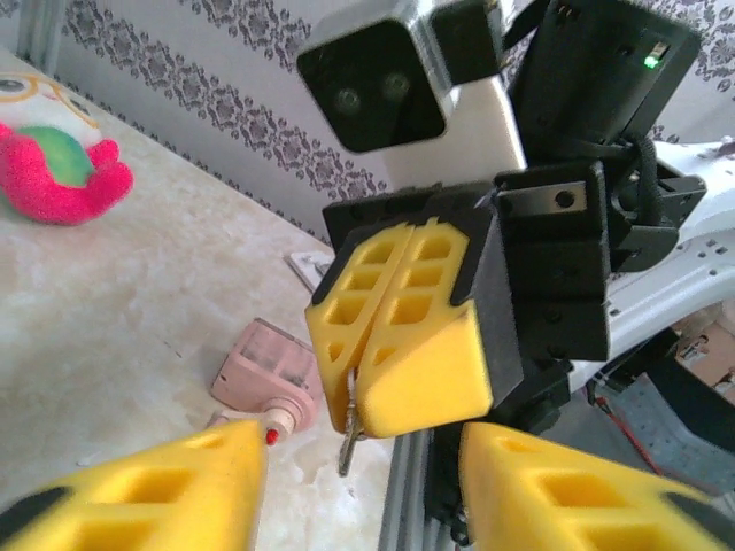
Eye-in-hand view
<question>camera to the surface at (23, 39) distance pls
(Unit: cm)</question>
<answer>Around 67 centimetres.</answer>
<question>What is the depth value of the surface at (99, 449), in cm?</question>
<answer>About 30 centimetres.</answer>
<question>Find the depth of the surface at (258, 301). (Unit: cm)</question>
<answer>Close to 50 centimetres.</answer>
<question>From where the camera stands, is the surface at (64, 235) or the surface at (621, 196) closer?</question>
<answer>That's the surface at (621, 196).</answer>
<question>Find which of the surface at (371, 79) and the surface at (628, 51) lies farther from the camera.</question>
<answer>The surface at (628, 51) lies farther out.</answer>
<question>Please determine how far apart the surface at (628, 51) and the surface at (64, 235) are. (Unit: cm)</question>
<answer>46 centimetres</answer>
<question>The surface at (371, 79) from the surface at (621, 196), distance, in cm?</question>
<answer>Somewhere around 17 centimetres.</answer>
<question>Can you measure the surface at (99, 449) to the surface at (23, 39), in cm?</question>
<answer>Straight line: 68 centimetres.</answer>
